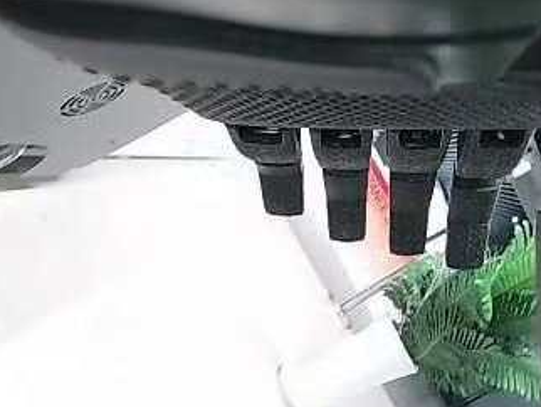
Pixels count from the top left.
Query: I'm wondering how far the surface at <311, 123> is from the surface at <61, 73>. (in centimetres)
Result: 65.3
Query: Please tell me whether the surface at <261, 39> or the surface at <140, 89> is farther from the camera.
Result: surface at <140, 89>
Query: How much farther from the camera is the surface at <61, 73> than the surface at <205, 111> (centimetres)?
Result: 59.2
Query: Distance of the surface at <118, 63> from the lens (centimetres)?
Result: 7.1
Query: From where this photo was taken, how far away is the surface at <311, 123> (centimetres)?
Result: 8.4
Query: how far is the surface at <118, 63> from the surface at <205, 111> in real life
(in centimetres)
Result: 1.7
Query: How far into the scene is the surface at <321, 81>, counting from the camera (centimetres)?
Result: 6.6
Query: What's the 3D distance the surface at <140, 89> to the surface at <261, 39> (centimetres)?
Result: 82.3
